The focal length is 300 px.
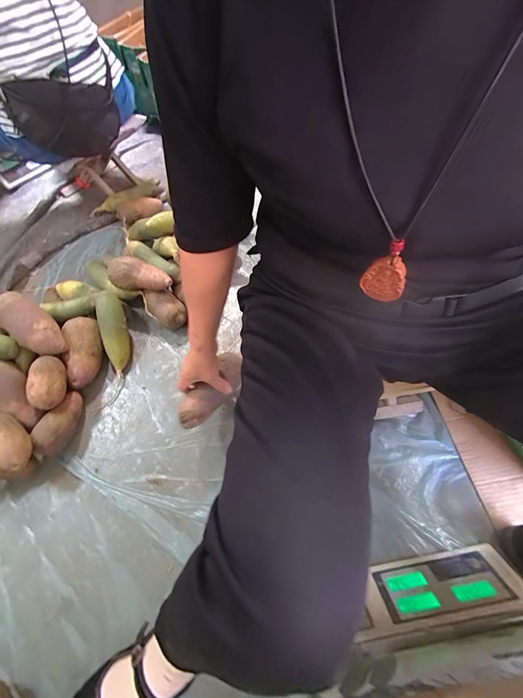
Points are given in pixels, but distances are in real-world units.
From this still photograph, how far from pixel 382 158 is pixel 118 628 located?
2.323ft

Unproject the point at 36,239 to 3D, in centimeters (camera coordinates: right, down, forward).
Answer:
(-72.4, -35.2, 97.9)

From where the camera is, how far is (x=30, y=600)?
0.52 metres

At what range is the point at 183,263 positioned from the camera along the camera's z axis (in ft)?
1.42

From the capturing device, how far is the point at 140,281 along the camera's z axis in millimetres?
718

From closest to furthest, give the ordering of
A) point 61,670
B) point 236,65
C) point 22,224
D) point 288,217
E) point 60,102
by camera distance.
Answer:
1. point 236,65
2. point 288,217
3. point 61,670
4. point 60,102
5. point 22,224

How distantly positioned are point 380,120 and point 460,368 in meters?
0.28

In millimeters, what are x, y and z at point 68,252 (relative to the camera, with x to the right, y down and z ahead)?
(-611, -304, 964)

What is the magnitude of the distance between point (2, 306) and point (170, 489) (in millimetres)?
509

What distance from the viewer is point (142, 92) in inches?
48.52

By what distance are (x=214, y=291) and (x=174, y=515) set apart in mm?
427

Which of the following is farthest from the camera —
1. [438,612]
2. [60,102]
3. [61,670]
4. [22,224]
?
[22,224]

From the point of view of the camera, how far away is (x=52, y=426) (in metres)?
0.60

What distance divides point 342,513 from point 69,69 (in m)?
1.05

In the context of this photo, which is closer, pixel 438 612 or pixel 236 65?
pixel 236 65

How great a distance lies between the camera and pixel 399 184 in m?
0.19

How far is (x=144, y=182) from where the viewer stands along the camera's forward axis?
1.10m

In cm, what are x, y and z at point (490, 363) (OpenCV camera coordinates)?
(24.8, 1.5, 33.0)

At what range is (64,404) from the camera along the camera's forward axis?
64.8cm

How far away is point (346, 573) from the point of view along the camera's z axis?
0.632 feet

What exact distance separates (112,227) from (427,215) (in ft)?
3.48

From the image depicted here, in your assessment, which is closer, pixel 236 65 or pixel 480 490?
pixel 236 65
